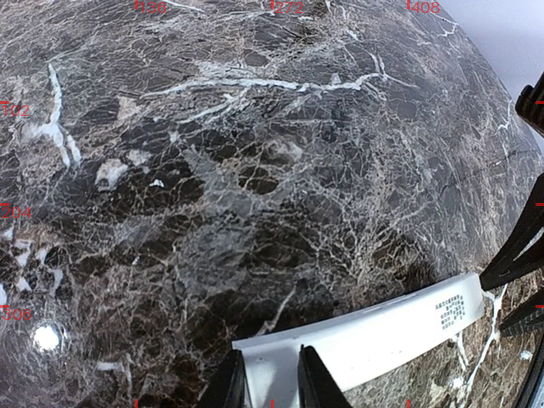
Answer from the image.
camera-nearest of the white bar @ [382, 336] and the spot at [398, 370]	the white bar @ [382, 336]
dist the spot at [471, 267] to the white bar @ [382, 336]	12.9 centimeters
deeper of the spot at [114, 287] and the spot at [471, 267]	the spot at [471, 267]
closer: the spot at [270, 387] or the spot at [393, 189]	the spot at [270, 387]
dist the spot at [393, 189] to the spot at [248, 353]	13.3 centimeters
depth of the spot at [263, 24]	18.3 centimeters
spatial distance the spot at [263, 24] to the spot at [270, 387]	21.6 centimeters
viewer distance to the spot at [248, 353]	9.1 centimeters
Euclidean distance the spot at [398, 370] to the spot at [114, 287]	15.1 centimeters
